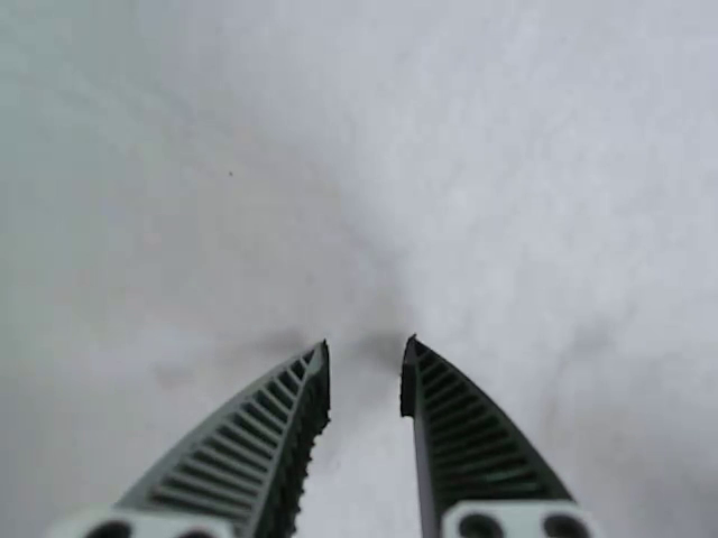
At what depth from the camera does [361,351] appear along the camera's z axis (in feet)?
0.426

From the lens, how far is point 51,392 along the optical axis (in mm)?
131

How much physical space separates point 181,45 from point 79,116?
30 millimetres

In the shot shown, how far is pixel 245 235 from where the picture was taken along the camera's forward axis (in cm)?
12.6

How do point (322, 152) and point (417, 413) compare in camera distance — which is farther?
point (322, 152)

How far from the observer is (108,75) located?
0.394 feet

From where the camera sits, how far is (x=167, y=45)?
0.119m

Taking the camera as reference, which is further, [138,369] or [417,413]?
[138,369]

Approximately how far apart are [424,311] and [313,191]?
4.1 centimetres

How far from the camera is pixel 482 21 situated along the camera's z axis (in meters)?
0.119

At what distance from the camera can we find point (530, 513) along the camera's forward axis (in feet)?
0.229

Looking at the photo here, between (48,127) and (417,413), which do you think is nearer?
(417,413)

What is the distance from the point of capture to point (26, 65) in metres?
0.119

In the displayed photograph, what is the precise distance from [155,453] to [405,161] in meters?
0.099

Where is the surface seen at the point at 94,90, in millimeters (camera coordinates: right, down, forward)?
(-62, -43, 120)

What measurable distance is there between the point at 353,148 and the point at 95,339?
8.1 centimetres

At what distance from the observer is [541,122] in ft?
0.401

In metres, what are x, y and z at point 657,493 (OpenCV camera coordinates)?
(0.080, 0.059, 0.136)

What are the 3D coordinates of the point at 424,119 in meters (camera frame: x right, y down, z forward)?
(0.016, -0.037, 0.122)

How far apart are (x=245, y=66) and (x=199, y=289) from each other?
0.181ft

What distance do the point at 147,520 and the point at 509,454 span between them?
5.7 centimetres
